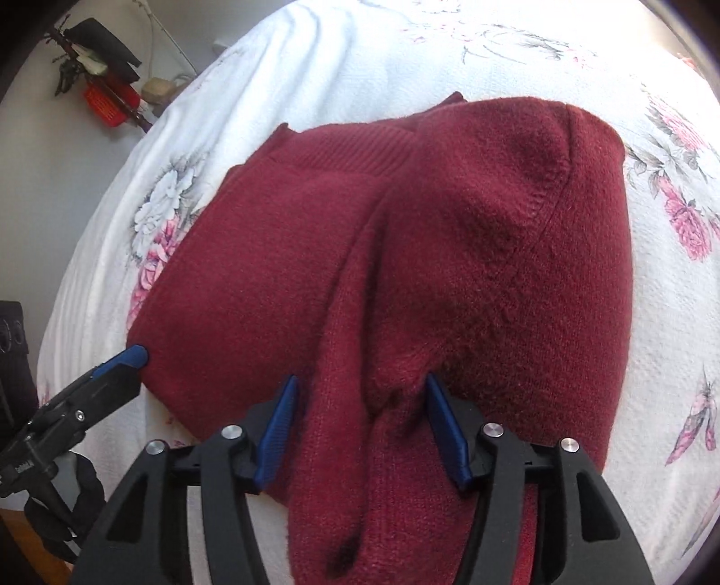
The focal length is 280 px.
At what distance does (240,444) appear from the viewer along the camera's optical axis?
0.07 m

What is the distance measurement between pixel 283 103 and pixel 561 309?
39.9 cm

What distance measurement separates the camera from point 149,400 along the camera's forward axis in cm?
18.6

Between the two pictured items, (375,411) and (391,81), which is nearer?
(375,411)

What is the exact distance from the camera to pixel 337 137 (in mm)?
215

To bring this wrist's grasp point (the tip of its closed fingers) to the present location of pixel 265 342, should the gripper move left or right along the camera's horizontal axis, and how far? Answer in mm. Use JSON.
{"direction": "left", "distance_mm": 57}

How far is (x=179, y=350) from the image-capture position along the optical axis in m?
0.17

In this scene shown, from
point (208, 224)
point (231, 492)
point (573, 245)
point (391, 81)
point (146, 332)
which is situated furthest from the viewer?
point (391, 81)

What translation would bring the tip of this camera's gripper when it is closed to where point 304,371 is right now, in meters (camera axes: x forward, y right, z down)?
(0.014, -0.031, -0.002)

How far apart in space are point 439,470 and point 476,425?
2.8 centimetres

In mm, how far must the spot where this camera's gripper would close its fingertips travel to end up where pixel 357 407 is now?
17

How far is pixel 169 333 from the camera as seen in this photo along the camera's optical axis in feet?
0.56

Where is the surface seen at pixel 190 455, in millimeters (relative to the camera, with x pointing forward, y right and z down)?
(64, -52, 46)

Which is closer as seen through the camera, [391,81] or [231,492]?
[231,492]

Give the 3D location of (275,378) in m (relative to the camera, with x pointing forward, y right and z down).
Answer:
(0.146, -0.048, 0.040)

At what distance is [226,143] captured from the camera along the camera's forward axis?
0.28 meters

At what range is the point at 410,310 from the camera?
0.12 meters

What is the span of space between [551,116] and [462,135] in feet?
0.18

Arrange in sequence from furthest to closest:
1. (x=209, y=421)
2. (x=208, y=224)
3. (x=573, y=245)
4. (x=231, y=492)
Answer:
(x=208, y=224)
(x=209, y=421)
(x=573, y=245)
(x=231, y=492)

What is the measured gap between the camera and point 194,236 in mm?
196

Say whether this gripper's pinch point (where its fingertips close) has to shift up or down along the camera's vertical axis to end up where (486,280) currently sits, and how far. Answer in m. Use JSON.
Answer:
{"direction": "up", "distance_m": 0.047}

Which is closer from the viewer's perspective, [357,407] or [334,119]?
[357,407]

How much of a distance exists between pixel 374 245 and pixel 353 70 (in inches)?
12.70

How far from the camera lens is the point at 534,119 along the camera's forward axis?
0.10 meters

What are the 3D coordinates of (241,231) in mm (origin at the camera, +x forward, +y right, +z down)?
(194, -92, -58)

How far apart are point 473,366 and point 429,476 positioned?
0.155 ft

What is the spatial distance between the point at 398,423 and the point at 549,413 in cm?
6.2
